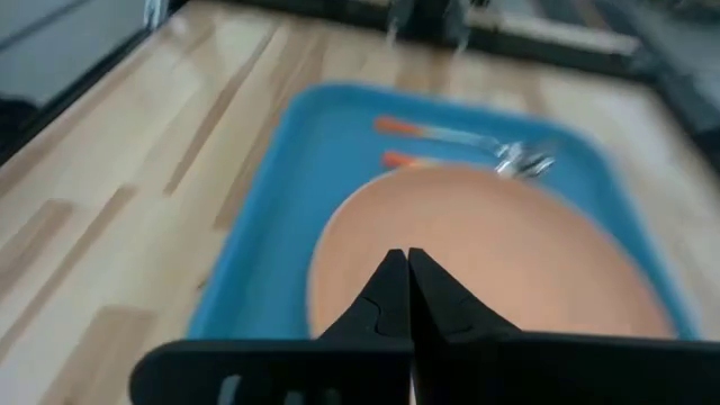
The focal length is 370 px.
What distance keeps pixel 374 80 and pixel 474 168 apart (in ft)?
0.67

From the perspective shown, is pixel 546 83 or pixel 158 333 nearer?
pixel 158 333

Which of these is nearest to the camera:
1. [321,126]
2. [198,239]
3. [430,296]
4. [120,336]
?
[430,296]

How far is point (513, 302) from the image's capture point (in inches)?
11.36

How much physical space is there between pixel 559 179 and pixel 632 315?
0.17m

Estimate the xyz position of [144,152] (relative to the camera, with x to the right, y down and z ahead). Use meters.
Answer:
(-0.203, -0.049, 0.339)

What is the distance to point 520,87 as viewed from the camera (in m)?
0.52

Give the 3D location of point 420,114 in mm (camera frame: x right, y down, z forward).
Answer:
(70, -106, 429)

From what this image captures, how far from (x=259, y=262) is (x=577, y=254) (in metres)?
0.27

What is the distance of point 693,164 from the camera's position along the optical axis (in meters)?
0.45

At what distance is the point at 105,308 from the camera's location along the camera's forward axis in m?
0.24

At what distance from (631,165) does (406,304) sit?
19.02 inches

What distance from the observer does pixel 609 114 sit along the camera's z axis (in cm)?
50.6

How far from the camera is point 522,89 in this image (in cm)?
51.7

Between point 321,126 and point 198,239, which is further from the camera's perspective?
point 321,126

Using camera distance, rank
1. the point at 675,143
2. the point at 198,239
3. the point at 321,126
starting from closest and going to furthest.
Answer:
the point at 198,239 < the point at 321,126 < the point at 675,143

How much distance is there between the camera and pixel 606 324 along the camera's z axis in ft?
0.91

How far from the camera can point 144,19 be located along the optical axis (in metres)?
0.48

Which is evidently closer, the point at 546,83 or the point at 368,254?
the point at 368,254

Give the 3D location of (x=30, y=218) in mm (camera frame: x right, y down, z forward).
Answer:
(-254, 11, 278)

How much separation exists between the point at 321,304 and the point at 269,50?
385mm

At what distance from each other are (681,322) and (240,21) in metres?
0.61

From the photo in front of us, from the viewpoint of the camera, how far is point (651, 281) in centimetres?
31.6
